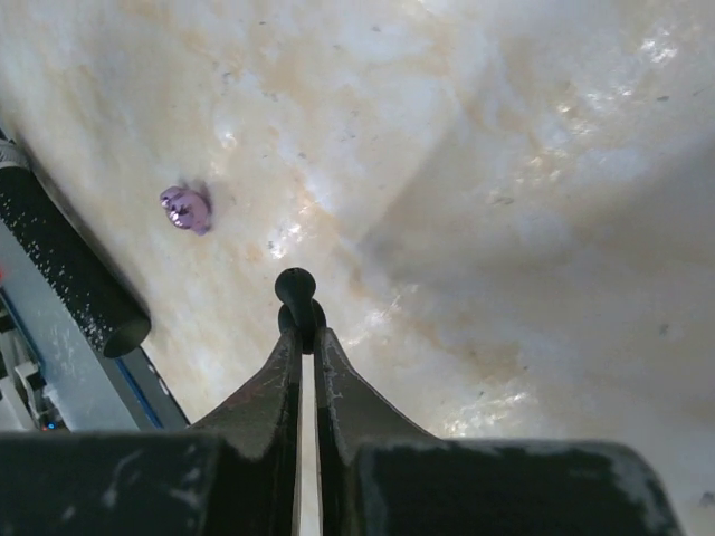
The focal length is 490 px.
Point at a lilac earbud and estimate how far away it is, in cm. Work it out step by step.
Position in the image: (187, 207)
Endpoints: (179, 227), (192, 190)
Size in the image = sqrt((192 - 179)^2 + (227 - 190)^2) = 39 px
Physical size: about 1.8 cm
Distance from the camera = focal length * physical size / size in the image = 490 * 1.8 / 39 = 22.6 cm
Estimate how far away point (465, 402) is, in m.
0.156
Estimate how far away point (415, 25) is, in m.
0.121
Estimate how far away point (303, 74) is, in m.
0.154
